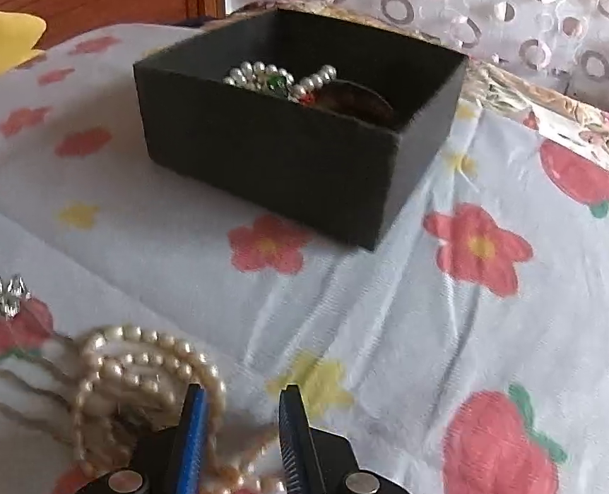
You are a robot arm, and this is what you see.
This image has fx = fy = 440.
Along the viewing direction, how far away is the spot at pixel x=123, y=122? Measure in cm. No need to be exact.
25 centimetres
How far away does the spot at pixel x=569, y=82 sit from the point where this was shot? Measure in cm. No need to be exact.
160 centimetres
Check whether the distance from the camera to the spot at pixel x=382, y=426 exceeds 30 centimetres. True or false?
False
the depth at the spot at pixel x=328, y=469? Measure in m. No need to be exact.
0.08 metres
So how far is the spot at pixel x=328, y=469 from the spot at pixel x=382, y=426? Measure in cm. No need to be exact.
5 centimetres
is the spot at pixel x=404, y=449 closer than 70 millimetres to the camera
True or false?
False
